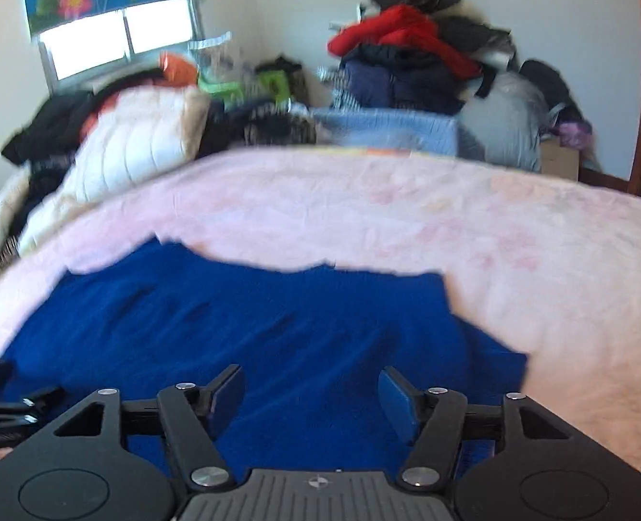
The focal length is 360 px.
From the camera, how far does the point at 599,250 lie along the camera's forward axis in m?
0.290

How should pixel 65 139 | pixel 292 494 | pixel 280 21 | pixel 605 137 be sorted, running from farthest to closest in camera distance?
1. pixel 280 21
2. pixel 605 137
3. pixel 65 139
4. pixel 292 494

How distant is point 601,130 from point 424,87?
1116mm

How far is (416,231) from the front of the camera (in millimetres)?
356

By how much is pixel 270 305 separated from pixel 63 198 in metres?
0.588

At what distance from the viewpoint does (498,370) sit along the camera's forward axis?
20.0cm

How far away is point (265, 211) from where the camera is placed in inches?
16.69

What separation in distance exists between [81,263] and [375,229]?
375 mm

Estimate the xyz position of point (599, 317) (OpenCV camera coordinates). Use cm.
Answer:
(22.8, 4.1, 22.4)

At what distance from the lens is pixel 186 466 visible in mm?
55

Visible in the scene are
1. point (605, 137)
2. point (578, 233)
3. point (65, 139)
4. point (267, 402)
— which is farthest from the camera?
point (605, 137)

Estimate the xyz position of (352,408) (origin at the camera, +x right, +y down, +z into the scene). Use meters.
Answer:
(0.018, 0.084, 0.191)

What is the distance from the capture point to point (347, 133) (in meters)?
0.768

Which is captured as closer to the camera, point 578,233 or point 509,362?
point 509,362

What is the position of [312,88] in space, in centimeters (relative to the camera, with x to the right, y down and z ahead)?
(-5.7, -124.9, 239.6)

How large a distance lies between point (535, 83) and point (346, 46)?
3.088ft

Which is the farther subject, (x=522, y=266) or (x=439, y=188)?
(x=439, y=188)

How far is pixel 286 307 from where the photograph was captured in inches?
11.00

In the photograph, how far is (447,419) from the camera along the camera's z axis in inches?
2.92

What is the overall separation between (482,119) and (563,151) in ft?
1.507

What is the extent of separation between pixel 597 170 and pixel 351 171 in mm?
1885

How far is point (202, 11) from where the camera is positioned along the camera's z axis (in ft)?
6.354

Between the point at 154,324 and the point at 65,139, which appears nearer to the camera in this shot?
the point at 154,324
